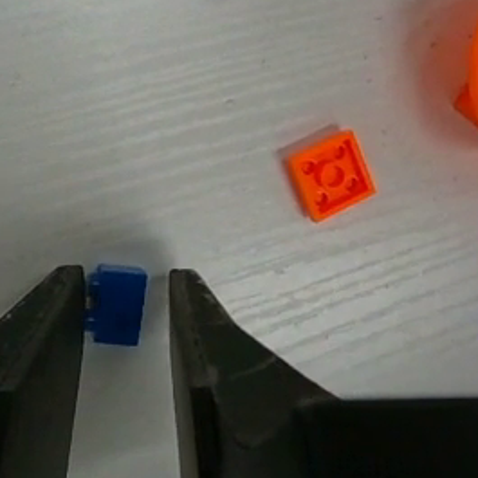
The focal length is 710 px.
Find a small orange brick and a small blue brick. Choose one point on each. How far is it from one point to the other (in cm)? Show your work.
Small orange brick: at (329, 174), depth ≈ 15.9 cm
Small blue brick: at (116, 287), depth ≈ 15.0 cm
Difference in the image plane ≈ 5.3 cm
Depth difference = 15.9 - 15.0 = 0.9 cm
Total distance = sqrt(difference in the image plane^2 + depth difference^2) = sqrt(5.3^2 + 0.9^2) = 5.4 cm
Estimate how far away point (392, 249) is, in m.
0.17
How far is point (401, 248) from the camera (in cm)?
16.7
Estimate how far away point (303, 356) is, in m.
0.17
